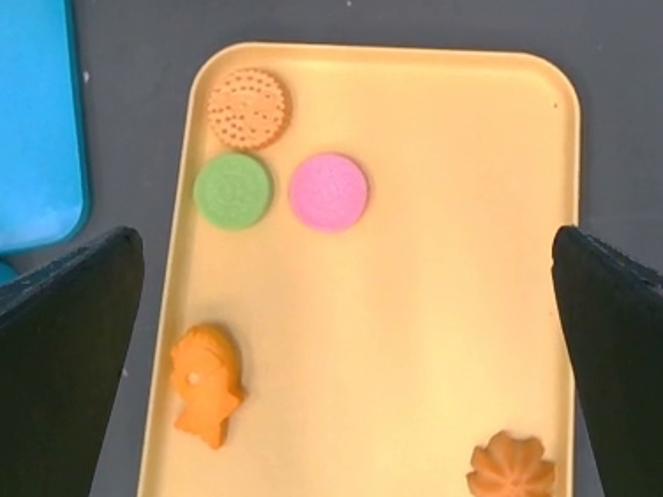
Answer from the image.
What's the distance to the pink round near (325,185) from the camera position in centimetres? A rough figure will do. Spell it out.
Thirty-nine centimetres
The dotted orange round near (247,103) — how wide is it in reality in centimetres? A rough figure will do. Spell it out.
Five centimetres
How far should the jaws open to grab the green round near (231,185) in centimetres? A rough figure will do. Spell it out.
Four centimetres
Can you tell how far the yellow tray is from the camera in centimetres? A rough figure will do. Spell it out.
Thirty-seven centimetres
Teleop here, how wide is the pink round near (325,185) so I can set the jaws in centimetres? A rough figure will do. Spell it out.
Five centimetres
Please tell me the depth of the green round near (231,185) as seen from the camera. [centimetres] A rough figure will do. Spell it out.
Thirty-nine centimetres
